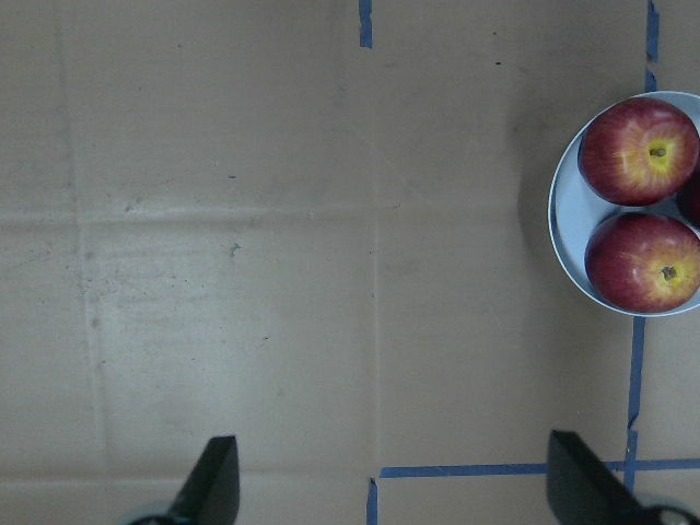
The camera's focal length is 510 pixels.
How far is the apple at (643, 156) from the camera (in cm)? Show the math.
Actual size ≈ 7.8 cm
Opposite edges: (601, 114), (677, 190)
Size in pixels = sqrt((677 - 601)^2 + (190 - 114)^2) = 107 px
Distance from the camera = focal length * actual size / size in pixels = 510 * 7.8 / 107 = 37.2 cm
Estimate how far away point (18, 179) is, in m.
0.43
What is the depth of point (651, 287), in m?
0.37
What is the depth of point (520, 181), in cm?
43.2
